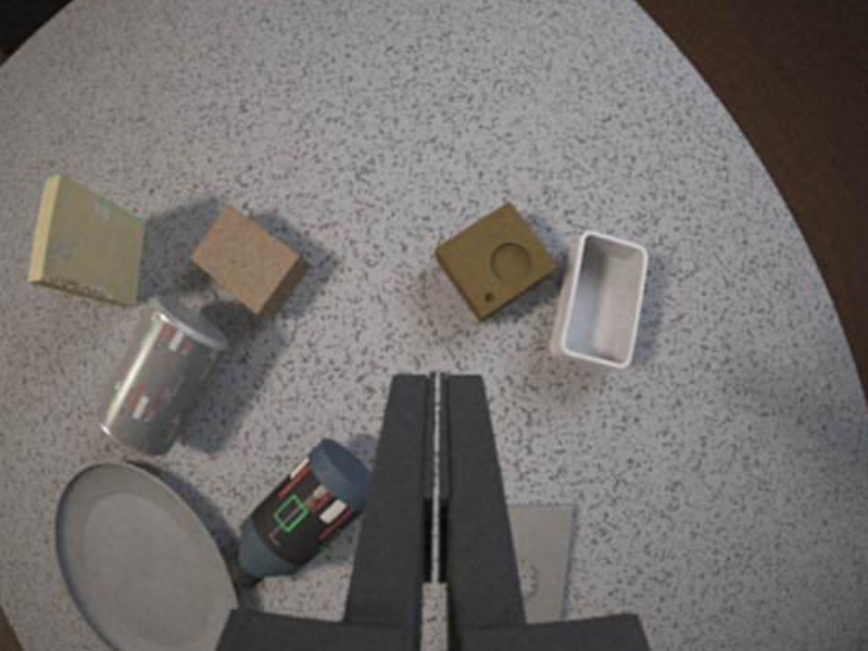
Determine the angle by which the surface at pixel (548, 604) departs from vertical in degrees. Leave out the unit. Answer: 90
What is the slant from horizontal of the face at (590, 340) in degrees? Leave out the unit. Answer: 0
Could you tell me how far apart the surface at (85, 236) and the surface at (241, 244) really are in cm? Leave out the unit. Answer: 13.8
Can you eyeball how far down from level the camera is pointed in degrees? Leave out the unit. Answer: 82
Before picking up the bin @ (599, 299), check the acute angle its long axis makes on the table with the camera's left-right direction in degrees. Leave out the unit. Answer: 76
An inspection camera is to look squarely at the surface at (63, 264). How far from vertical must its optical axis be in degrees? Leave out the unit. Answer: 90
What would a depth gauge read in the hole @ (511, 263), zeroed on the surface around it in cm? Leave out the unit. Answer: 0.5
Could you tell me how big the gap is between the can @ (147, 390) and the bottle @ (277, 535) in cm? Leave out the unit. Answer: 8.4
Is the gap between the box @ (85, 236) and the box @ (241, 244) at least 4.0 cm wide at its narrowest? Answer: Yes
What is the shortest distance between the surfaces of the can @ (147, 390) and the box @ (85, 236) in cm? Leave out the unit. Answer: 4.9
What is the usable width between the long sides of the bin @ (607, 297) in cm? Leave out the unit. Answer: 4.9
